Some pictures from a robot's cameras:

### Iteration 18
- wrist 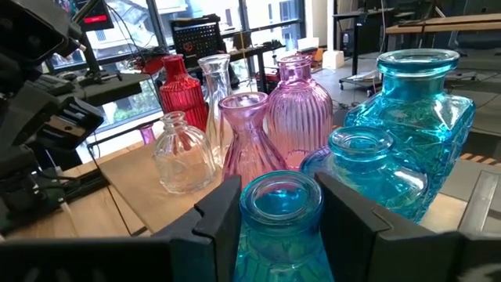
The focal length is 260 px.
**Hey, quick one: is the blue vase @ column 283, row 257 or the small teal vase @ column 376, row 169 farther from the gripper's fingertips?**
the small teal vase


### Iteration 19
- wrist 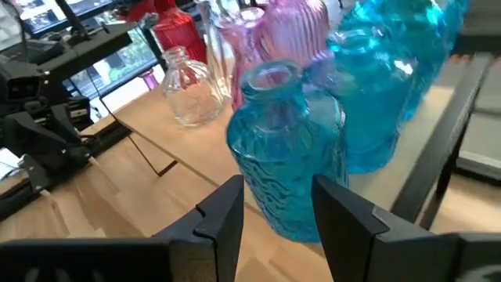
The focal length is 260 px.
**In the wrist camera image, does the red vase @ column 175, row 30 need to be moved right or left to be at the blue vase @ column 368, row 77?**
right

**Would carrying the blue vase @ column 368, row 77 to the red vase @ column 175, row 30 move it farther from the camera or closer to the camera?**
farther

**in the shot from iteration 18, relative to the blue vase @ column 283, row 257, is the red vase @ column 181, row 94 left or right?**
left

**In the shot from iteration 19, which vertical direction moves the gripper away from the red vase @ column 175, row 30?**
down

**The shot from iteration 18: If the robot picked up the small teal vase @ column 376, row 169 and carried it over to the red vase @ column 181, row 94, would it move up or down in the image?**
up

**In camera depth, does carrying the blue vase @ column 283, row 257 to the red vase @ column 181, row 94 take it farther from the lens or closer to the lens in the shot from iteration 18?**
farther

